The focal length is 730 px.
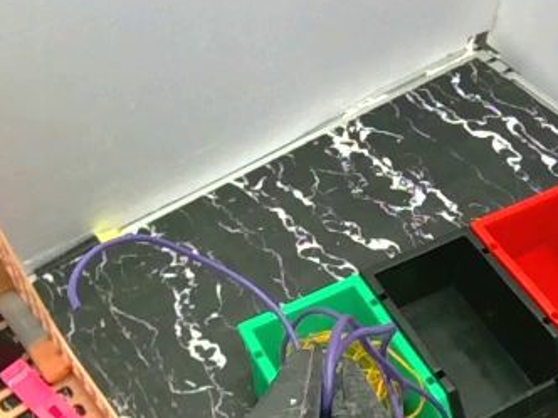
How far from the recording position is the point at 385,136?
0.887 metres

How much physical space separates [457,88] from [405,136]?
12.1 centimetres

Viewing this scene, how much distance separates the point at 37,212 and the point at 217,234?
0.595ft

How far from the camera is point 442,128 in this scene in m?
0.893

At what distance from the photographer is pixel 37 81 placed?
2.192ft

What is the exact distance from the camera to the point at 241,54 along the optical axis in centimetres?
78.4

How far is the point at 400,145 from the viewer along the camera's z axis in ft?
2.875

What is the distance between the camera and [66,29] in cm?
65.6

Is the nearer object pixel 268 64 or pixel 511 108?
pixel 268 64

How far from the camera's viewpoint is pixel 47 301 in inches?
29.21

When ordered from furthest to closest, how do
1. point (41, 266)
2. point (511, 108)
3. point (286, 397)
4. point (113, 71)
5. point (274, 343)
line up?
point (511, 108) → point (41, 266) → point (113, 71) → point (274, 343) → point (286, 397)

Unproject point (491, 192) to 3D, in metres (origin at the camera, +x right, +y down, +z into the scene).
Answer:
(0.243, -0.019, 0.819)

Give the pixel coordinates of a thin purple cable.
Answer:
(192, 256)

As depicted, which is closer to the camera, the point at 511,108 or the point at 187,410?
the point at 187,410

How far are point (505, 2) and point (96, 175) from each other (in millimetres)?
588

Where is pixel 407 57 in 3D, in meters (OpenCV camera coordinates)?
(0.167, -0.193, 0.949)

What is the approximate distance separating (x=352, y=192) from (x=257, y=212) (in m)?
0.109

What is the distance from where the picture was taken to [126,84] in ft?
2.376
